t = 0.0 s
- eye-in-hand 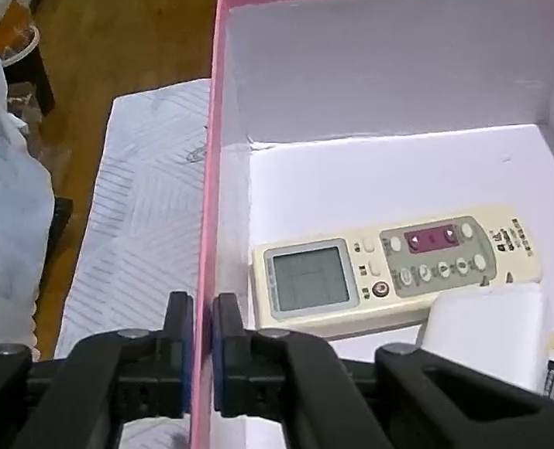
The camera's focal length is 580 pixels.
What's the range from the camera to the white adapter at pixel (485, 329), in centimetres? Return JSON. {"value_cm": 22.1}
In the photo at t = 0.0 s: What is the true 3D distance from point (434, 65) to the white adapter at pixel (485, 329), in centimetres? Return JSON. {"value_cm": 16.0}
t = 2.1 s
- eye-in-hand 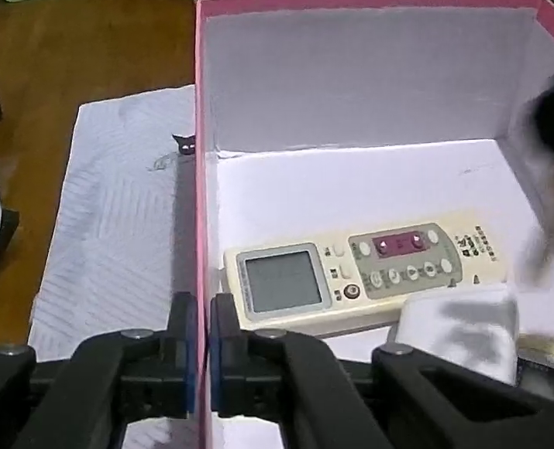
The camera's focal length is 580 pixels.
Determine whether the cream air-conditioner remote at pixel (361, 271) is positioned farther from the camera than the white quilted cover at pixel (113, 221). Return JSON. {"value": false}
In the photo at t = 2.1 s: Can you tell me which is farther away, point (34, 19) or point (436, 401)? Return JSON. {"value": "point (34, 19)"}
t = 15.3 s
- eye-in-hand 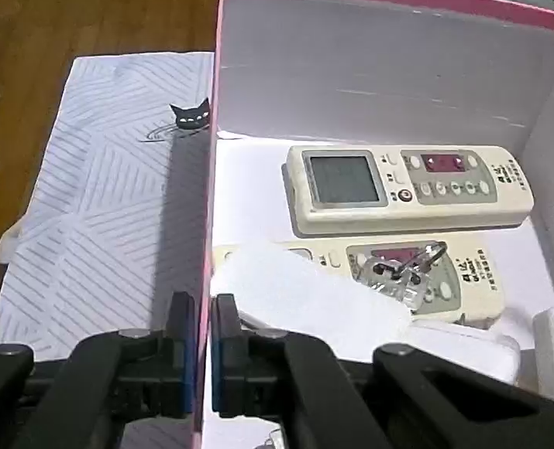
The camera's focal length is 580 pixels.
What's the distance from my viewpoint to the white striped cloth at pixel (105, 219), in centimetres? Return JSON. {"value_cm": 28.3}
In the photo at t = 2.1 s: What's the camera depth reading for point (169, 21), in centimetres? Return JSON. {"value_cm": 192.1}
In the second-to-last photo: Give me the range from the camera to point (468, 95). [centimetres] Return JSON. {"value_cm": 34.0}
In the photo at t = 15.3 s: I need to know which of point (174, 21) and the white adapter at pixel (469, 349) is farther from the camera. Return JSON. {"value": "point (174, 21)"}
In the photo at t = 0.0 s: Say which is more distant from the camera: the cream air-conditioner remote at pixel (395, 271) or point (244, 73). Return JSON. {"value": "point (244, 73)"}
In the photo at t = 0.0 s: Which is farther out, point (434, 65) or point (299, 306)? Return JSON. {"value": "point (434, 65)"}
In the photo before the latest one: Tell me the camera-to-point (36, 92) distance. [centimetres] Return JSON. {"value_cm": 165.9}
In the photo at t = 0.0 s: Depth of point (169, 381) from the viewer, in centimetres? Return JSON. {"value_cm": 9.3}
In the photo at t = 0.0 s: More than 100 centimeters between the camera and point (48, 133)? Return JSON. {"value": true}
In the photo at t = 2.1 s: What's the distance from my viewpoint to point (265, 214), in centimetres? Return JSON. {"value_cm": 32.5}
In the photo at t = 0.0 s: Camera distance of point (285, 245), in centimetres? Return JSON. {"value_cm": 28.1}
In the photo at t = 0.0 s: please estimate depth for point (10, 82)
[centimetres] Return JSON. {"value_cm": 143.3}
